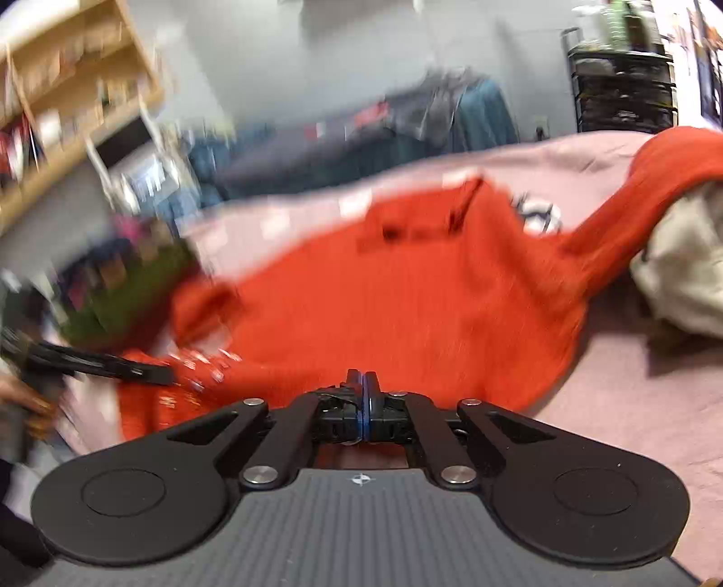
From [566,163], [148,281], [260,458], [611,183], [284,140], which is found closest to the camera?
[260,458]

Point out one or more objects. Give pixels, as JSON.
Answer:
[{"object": "beige garment", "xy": [678, 267]}]

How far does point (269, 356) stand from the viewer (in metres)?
0.341

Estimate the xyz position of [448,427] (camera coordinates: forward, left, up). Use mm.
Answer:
(73, -19, -31)

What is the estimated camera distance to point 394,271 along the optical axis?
359 millimetres

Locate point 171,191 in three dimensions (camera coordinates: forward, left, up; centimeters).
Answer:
(124.7, 84.9, 45.6)

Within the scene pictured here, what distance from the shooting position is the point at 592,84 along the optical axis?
0.627 m

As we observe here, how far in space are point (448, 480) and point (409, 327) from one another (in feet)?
0.756

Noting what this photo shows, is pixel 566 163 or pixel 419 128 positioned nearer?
pixel 566 163

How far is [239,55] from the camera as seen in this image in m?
1.750

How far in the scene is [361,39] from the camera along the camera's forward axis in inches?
52.12

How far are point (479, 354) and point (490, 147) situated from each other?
3.139 feet

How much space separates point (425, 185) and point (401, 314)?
1.008 feet

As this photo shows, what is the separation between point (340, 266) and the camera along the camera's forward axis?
42.7 centimetres

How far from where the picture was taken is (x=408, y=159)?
3.093 feet

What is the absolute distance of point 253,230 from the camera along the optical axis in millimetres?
731

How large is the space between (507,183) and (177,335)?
0.497m

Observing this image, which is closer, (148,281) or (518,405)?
(518,405)
